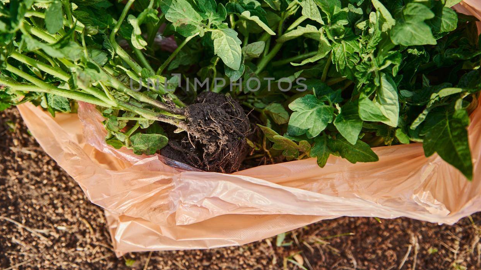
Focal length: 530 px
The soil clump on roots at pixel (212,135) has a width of seven centimetres.
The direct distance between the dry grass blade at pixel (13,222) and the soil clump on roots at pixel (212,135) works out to twenty-eight centimetres.
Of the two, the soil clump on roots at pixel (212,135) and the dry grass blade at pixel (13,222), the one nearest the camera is the soil clump on roots.
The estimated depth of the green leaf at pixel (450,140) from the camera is forty-one centimetres.
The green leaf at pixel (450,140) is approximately four centimetres in width.
